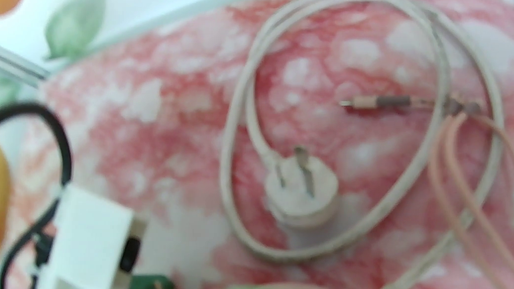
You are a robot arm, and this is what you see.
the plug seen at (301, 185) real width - 3.8cm
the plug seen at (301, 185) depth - 15.9cm
